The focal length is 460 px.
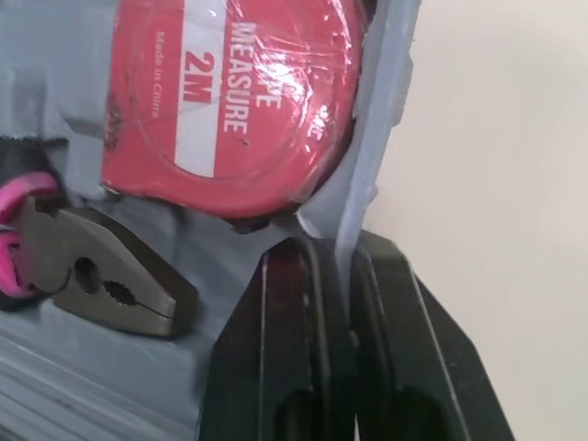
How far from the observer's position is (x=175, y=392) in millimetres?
107

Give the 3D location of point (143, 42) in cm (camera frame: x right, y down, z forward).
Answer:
(-3.0, -3.6, 9.1)

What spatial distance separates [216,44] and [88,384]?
0.296ft

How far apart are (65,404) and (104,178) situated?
0.062 meters

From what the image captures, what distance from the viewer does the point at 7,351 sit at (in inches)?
5.02

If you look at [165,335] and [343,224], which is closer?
[343,224]

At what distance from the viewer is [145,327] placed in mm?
104

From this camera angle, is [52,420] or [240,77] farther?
[52,420]

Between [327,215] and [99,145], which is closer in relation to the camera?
[327,215]

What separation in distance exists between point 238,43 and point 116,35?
0.093 ft

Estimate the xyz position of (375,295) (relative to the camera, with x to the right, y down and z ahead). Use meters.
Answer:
(0.012, 0.011, 0.068)

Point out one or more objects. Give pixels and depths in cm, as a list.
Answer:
- red tape measure (236, 95): 8.6 cm

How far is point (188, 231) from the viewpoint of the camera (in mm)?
117

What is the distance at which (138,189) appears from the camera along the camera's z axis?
9.7cm

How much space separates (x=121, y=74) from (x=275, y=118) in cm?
3.6

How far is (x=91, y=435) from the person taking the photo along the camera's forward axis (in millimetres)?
115

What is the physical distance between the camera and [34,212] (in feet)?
0.392

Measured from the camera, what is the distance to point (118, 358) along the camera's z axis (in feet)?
0.371
